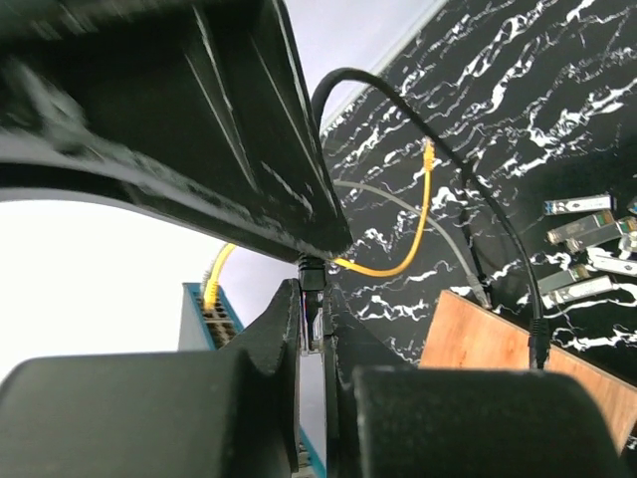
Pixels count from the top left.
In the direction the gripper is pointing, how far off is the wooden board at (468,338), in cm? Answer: 13.1 cm
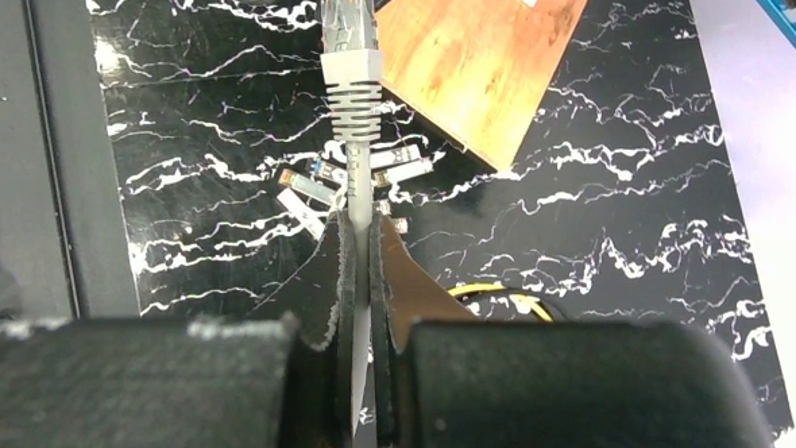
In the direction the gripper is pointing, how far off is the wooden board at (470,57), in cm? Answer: 33.5 cm
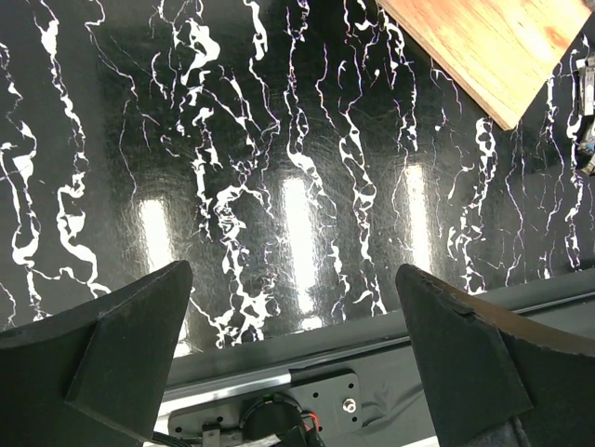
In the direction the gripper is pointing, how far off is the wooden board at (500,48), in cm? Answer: 32.2 cm
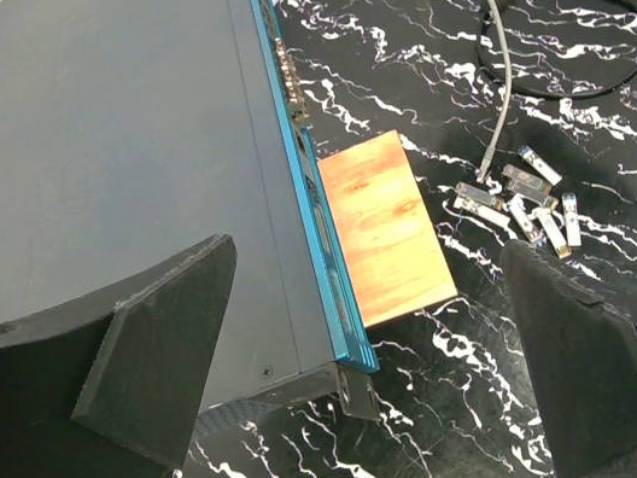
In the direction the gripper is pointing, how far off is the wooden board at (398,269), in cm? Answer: 19.6 cm
